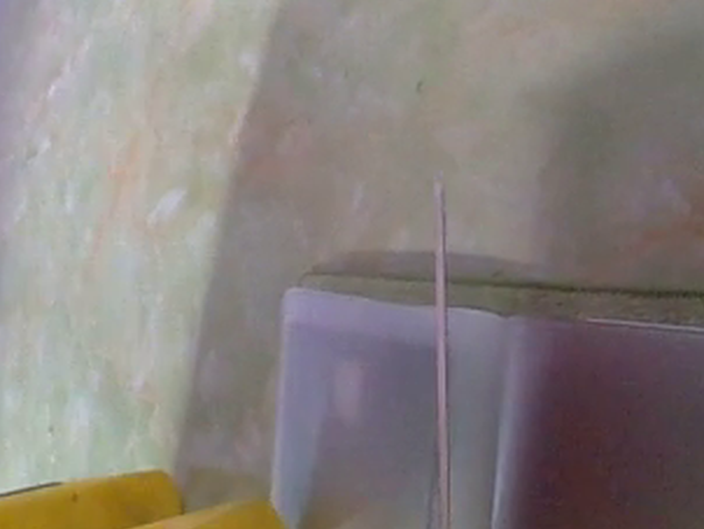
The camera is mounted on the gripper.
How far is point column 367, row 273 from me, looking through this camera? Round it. Approximately 19 cm.
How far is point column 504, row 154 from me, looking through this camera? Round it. Approximately 15 cm.
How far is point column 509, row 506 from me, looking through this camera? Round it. Approximately 14 cm.
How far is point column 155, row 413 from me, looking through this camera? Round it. Approximately 28 cm.
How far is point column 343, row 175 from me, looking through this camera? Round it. Approximately 20 cm.
